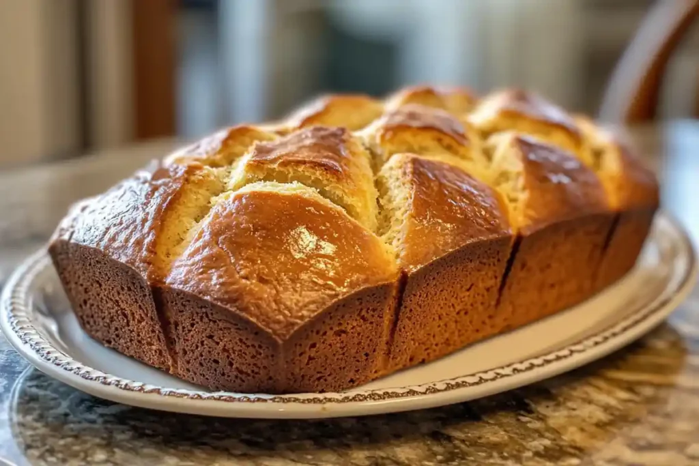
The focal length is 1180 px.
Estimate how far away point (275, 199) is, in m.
0.41
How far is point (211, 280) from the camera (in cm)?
39.4
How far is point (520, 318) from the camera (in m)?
0.48
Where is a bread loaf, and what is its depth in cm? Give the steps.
Position in the image: (355, 237)
Opposite edges: (65, 291), (657, 186)
Span in the image = √((657 - 65)² + (291 - 186)²) = 601 px
Real span ≈ 22.0 cm
Depth = focal length · real span / span in the image = 1180 · 22.0 / 601 = 43.2 cm
